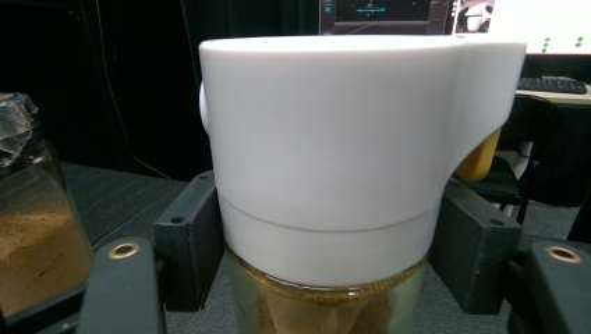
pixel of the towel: not in frame
white-capped jar in view: yep
